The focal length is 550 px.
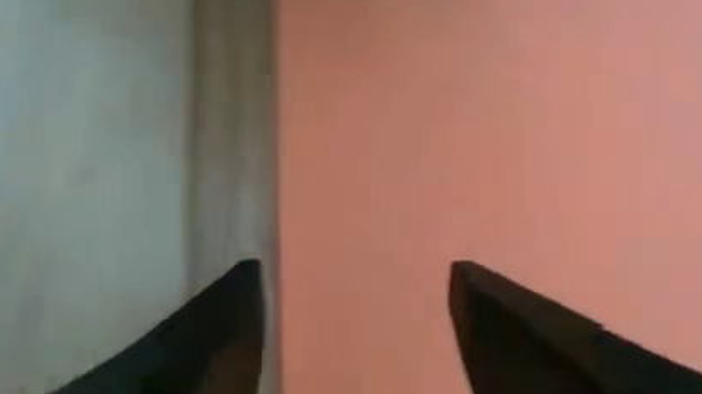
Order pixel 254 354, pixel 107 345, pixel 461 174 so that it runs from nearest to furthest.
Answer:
pixel 254 354 → pixel 107 345 → pixel 461 174

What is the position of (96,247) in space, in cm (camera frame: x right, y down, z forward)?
(-6.7, 1.3, 14.0)

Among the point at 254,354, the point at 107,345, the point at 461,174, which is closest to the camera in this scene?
the point at 254,354

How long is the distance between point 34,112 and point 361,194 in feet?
0.303

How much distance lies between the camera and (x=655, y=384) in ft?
0.207

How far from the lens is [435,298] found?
162 millimetres

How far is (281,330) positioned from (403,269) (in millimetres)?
40

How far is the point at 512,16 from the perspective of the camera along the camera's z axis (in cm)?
20.2

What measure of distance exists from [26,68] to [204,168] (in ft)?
0.182

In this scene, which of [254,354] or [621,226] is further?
[621,226]

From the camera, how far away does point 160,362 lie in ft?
0.202

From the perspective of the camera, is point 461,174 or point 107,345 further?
point 461,174

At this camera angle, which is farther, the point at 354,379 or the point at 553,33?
the point at 553,33

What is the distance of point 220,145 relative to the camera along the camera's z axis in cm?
15.4

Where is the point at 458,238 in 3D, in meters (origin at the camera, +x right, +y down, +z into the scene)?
(0.032, 0.013, 0.170)

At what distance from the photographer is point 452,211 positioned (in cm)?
17.2

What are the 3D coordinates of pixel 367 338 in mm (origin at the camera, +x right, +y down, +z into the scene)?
(4, 39, 151)

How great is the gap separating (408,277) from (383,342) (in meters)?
0.020

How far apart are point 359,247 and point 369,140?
0.033 m

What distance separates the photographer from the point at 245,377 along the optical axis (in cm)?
8.6

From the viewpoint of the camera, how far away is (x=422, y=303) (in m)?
0.160

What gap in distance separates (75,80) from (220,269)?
0.066 m

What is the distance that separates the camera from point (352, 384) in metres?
0.147
